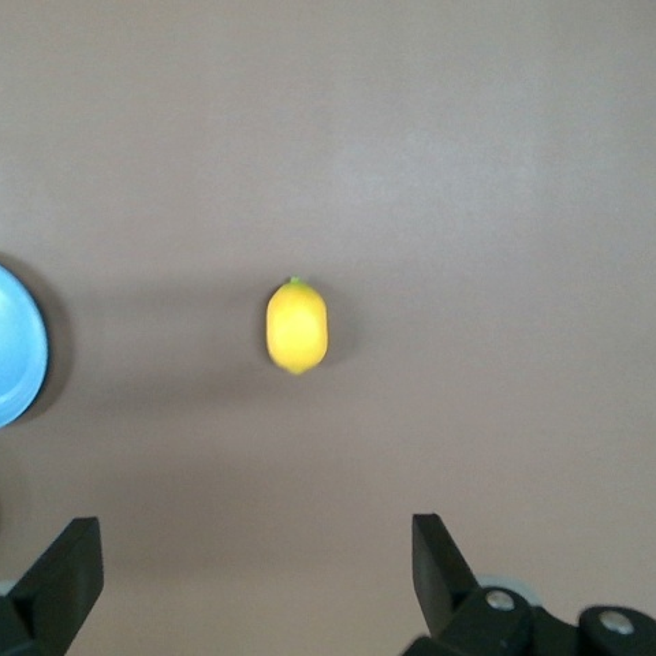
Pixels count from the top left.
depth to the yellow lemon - 19.0 inches
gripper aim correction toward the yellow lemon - right 0.7 inches, up 0.7 inches
